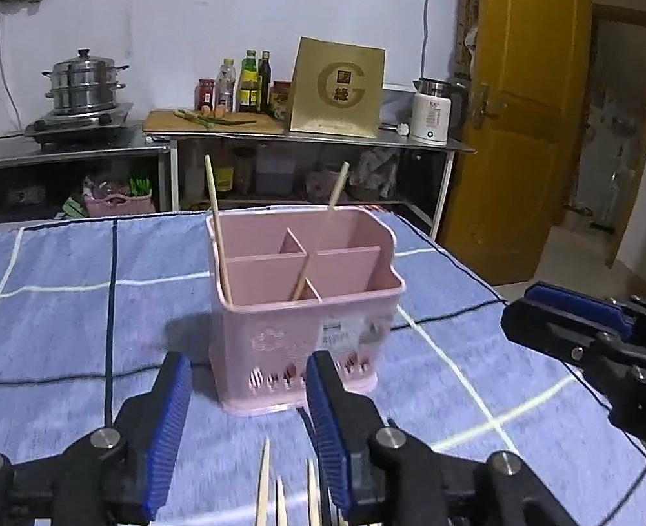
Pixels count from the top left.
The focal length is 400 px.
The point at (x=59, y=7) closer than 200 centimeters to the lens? yes
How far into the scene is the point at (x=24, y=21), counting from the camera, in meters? 1.027
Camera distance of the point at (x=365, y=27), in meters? 1.523
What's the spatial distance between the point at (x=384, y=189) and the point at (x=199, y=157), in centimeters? 80.3
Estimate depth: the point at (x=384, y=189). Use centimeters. 172.4
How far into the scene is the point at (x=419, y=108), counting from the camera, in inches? 52.9
